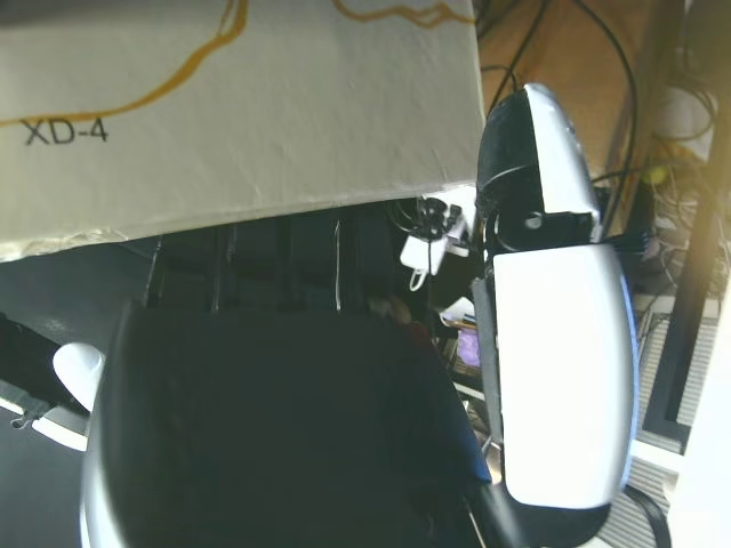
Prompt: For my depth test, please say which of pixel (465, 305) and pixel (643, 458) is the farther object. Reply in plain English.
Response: Ranking pixel (465, 305) and pixel (643, 458) by depth, the farther comes out as pixel (465, 305).

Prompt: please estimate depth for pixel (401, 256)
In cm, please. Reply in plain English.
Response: Looking through the camera, pixel (401, 256) is about 77.5 centimeters away.

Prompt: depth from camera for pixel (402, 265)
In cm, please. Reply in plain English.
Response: From where the picture was taken, pixel (402, 265) is about 78.1 centimeters away.

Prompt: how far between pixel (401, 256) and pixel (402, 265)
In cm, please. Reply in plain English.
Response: The distance of pixel (401, 256) from pixel (402, 265) is about 1.9 centimeters.

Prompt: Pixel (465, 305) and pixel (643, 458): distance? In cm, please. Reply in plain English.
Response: The straight-line distance between pixel (465, 305) and pixel (643, 458) is 42.9 centimeters.

